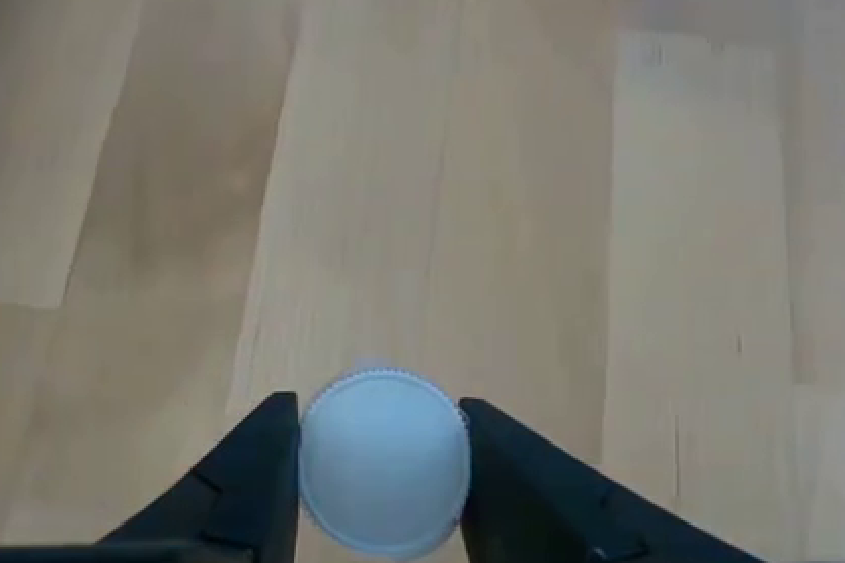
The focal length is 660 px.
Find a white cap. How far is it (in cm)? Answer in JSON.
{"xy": [383, 428], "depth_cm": 9.6}
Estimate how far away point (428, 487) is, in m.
0.094
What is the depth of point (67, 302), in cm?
17.0
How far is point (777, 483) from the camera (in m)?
0.156
